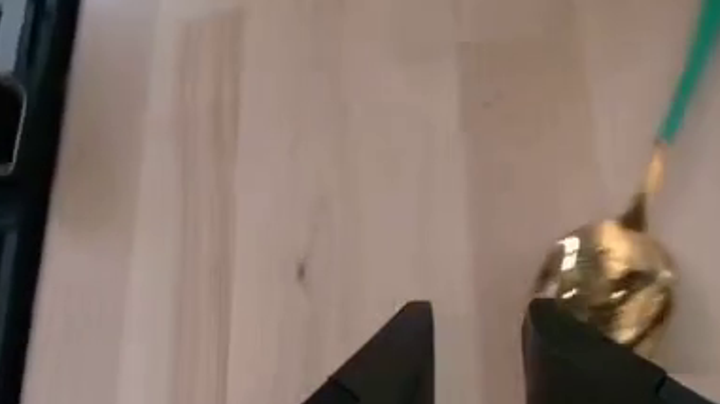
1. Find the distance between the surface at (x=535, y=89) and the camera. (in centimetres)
Around 22.6 cm.
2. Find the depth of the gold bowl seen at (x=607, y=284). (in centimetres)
It's about 18.6 cm away.
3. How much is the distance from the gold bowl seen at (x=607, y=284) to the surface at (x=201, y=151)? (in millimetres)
Roughly 173 mm in a straight line.
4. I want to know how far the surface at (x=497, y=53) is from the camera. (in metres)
Its depth is about 0.236 m.
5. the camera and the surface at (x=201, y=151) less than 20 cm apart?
nope
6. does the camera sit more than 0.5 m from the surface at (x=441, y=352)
nope
